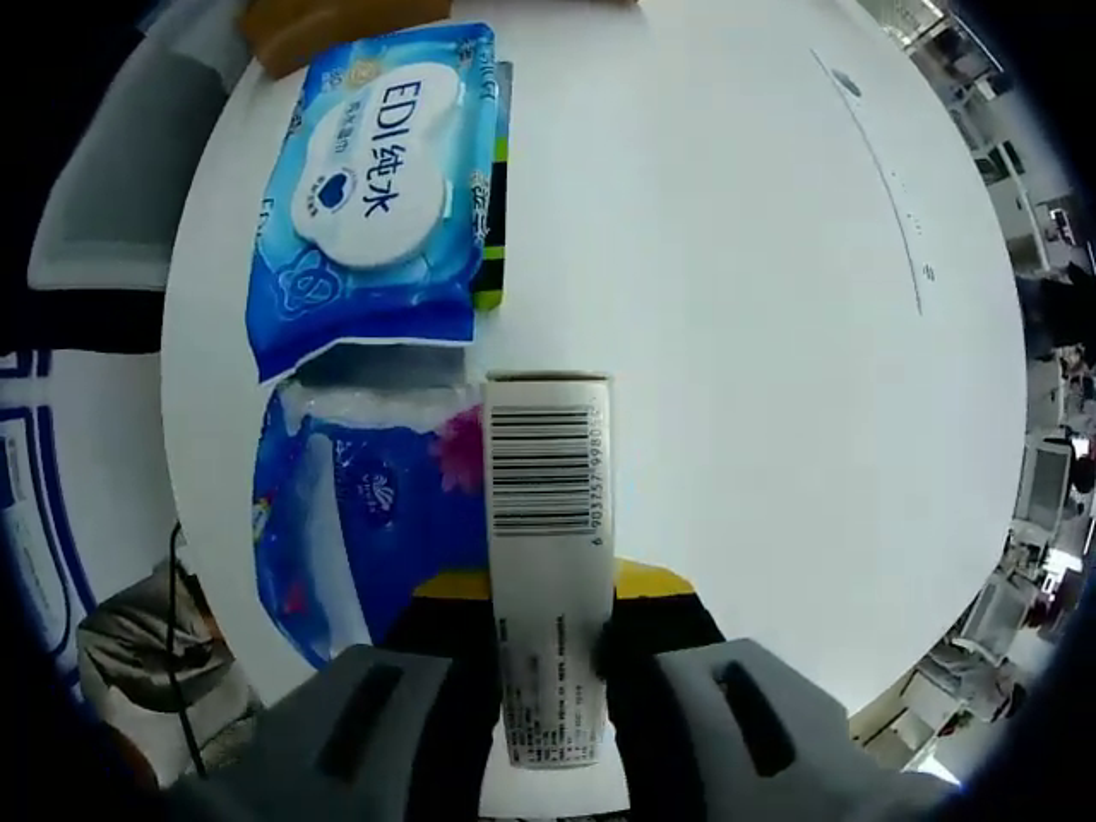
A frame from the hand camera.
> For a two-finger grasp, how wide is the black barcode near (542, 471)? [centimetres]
Roughly 2.1 centimetres.
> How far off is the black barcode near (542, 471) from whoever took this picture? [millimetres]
It's about 73 millimetres away.
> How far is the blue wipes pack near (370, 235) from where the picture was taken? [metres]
Looks like 0.111 metres.
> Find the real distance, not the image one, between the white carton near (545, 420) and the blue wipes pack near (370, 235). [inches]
Roughly 3.9 inches.
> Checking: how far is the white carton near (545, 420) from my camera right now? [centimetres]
Depth: 7.3 centimetres.
